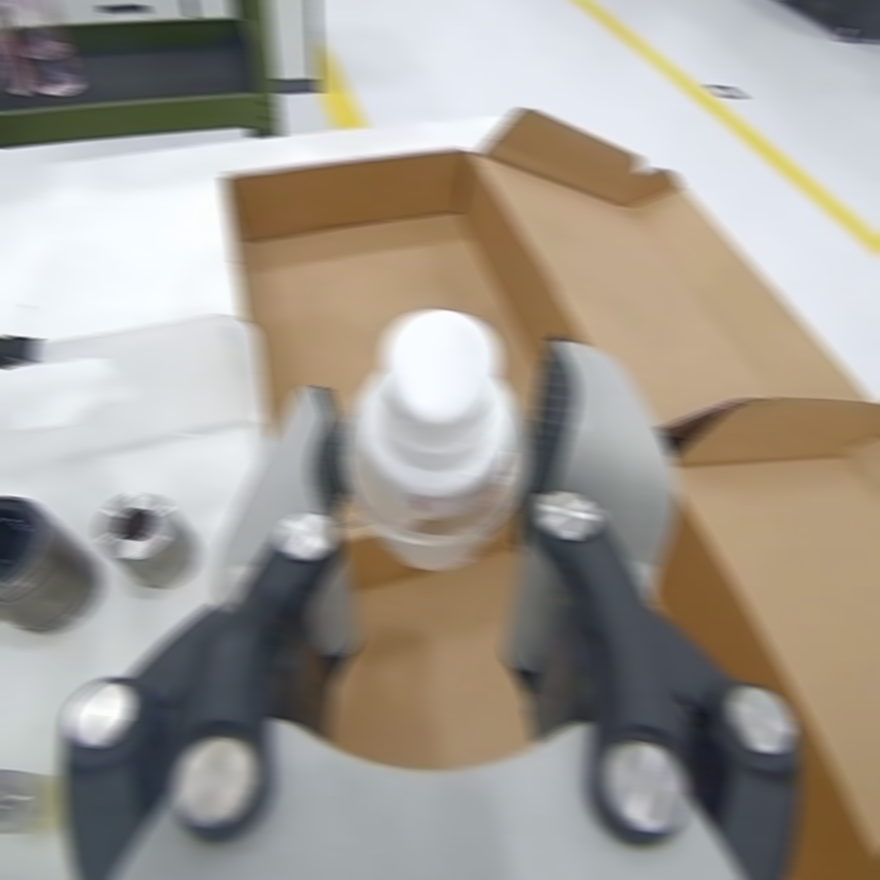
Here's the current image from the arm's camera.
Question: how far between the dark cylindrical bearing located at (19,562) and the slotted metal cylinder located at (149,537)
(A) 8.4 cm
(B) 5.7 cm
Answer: B

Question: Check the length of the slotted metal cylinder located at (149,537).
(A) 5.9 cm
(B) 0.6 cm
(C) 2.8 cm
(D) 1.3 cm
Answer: A

